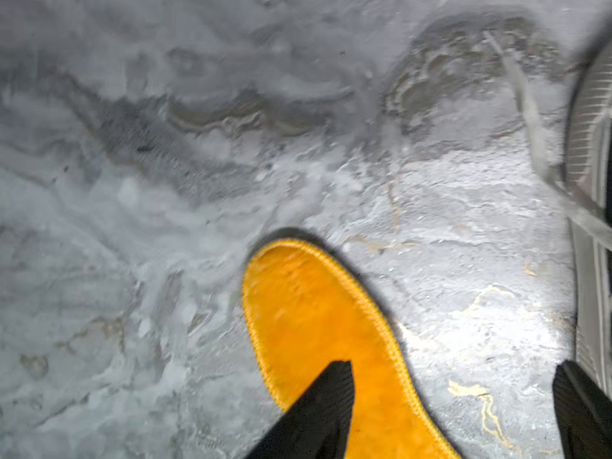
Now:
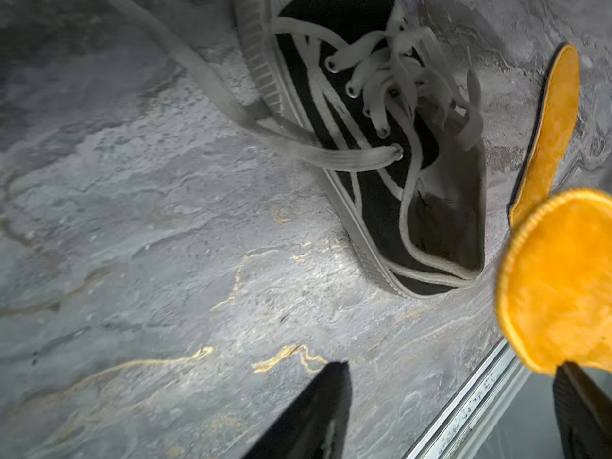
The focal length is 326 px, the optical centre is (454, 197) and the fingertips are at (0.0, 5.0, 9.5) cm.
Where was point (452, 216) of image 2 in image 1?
out of view
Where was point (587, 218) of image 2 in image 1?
out of view
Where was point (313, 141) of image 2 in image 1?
[600, 217]
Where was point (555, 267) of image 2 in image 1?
out of view
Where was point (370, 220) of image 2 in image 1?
out of view
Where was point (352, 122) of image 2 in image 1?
out of view
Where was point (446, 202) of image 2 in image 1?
out of view
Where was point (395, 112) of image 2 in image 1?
out of view
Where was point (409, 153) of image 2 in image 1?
out of view
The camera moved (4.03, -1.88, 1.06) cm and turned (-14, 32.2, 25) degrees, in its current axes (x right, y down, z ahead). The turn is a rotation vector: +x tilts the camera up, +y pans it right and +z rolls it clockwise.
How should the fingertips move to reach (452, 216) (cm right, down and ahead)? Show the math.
Same point in image 1: out of view, so can't triangulate
Depth by eye ≈ 25.8 cm
Right of the camera = (x − centre x) × depth / focal length = (452 − 454) × 25.8 / 326 = -0.2 cm
Down from the camera = (y − centre y) × depth / focal length = (216 − 197) × 25.8 / 326 = 1.5 cm
From the fingertips = (right, down, depth) − fingertips = (-0.2, 1.5, 25.8) − (0.0, 5.0, 9.5) = (-0.2, -3.5, 16.3) cm
Would the fingertips close on that exact spot? no
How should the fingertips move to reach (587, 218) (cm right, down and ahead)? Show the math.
Same point in image 1: out of view, so can't triangulate
Depth by eye ≈ 16.4 cm
Right of the camera = (x − centre x) × depth / focal length = (587 − 454) × 16.4 / 326 = 6.7 cm
Down from the camera = (y − centre y) × depth / focal length = (218 − 197) × 16.4 / 326 = 1.1 cm
From the fingertips = (right, down, depth) − fingertips = (6.7, 1.1, 16.4) − (0.0, 5.0, 9.5) = (6.7, -3.9, 6.9) cm
Would the fingertips close on that exact spot? no
